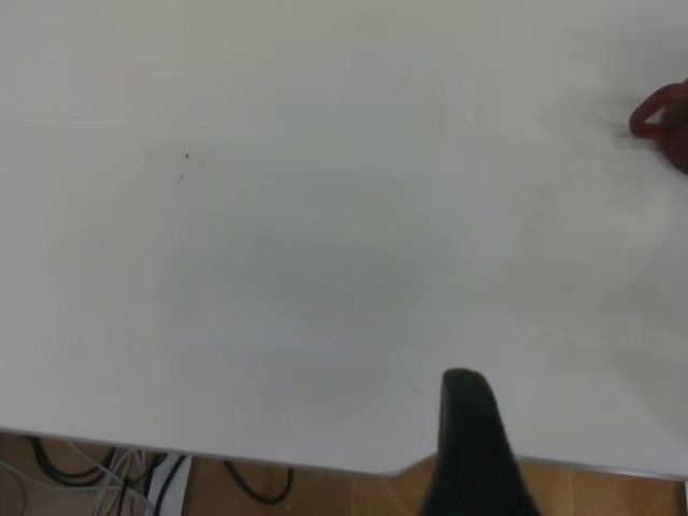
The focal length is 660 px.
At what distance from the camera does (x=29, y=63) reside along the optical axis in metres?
0.597

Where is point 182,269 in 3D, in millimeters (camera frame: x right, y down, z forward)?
(-133, 3, 521)

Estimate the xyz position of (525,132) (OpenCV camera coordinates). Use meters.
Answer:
(0.157, -0.121, 0.598)

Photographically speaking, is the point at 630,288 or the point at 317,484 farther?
the point at 317,484

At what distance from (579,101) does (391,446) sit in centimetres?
36.6

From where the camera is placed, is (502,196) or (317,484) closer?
(502,196)

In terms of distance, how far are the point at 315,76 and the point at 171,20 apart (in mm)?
150

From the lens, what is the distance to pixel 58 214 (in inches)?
21.06

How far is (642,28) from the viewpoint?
0.662 meters

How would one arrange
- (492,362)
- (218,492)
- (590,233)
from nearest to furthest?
(492,362) < (590,233) < (218,492)

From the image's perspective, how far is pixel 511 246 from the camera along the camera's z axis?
546 millimetres

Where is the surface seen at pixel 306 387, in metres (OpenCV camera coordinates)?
(-0.033, 0.090, 0.486)

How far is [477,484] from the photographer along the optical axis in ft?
0.304

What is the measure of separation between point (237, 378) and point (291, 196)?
0.162m

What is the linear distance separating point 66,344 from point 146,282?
0.073 meters

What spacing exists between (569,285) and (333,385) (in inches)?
8.17

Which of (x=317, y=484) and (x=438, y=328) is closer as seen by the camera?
(x=438, y=328)

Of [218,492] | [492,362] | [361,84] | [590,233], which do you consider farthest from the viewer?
[218,492]

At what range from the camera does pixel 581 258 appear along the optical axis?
54.5 centimetres

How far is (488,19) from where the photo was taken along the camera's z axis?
65.4cm

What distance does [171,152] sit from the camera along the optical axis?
0.566m

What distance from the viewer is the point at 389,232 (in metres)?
0.545

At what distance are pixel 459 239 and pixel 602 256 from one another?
118mm
